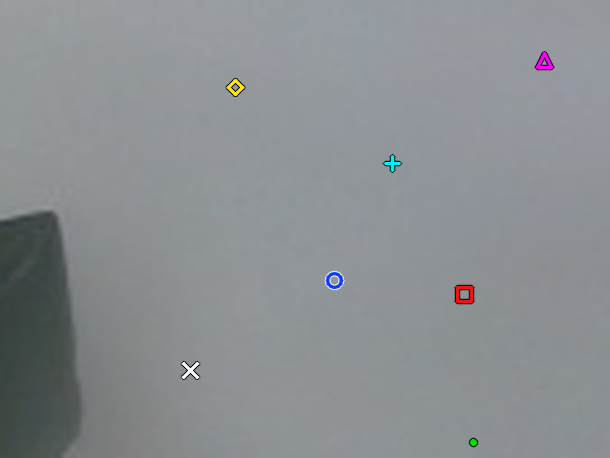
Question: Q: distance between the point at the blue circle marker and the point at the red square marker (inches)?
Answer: 1.4 inches

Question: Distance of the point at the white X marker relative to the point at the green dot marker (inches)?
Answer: 2.7 inches

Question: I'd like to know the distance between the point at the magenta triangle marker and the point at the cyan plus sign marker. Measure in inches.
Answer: 3.9 inches

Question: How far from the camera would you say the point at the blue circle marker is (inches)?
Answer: 10.3 inches

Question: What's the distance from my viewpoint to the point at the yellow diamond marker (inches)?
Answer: 14.1 inches

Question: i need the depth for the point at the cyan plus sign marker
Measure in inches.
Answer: 12.1 inches

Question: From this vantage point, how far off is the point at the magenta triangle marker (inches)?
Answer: 14.5 inches

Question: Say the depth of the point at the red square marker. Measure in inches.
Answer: 10.0 inches

